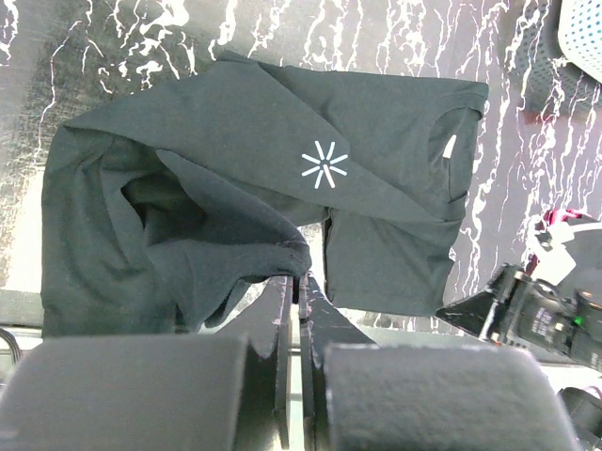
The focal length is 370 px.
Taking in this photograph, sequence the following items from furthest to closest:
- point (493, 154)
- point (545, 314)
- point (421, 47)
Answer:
point (493, 154), point (421, 47), point (545, 314)

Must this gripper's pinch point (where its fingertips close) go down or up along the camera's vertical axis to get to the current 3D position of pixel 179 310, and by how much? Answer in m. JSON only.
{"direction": "down", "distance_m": 0.062}

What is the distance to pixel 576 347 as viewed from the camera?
14.95 inches

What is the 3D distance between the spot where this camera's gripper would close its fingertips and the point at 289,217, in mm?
268

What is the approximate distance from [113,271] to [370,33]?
39.8cm

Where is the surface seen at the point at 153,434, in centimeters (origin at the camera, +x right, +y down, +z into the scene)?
(-1.2, 1.6, 2.9)

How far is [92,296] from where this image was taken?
340mm

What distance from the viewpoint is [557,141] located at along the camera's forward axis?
2.043 ft

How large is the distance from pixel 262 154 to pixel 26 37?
222 millimetres

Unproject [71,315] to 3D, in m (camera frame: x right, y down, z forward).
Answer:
(-0.213, 0.080, 0.335)

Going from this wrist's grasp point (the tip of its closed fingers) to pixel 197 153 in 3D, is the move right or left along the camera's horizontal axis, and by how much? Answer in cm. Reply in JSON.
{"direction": "left", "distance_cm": 9.9}

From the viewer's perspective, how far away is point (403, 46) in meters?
0.472

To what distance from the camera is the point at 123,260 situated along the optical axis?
1.135ft

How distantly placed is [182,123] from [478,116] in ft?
1.384

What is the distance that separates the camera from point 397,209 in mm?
457

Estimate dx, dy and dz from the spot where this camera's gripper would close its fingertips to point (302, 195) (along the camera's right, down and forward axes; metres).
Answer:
(0.002, -0.055, 0.252)

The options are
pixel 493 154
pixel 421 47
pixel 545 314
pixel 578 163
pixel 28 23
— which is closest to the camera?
pixel 28 23

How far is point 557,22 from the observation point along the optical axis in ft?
1.961

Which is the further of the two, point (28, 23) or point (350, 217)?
point (350, 217)

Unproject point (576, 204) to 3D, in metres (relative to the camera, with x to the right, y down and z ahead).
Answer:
(0.498, -0.045, 0.660)

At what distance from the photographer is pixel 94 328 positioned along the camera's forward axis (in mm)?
341

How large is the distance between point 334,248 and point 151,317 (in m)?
0.218

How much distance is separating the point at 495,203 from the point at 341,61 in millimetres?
328

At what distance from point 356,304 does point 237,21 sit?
0.357 metres

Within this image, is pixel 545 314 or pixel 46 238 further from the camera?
pixel 545 314

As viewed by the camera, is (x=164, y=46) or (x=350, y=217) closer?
(x=164, y=46)

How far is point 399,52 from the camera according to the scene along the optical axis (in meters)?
0.469
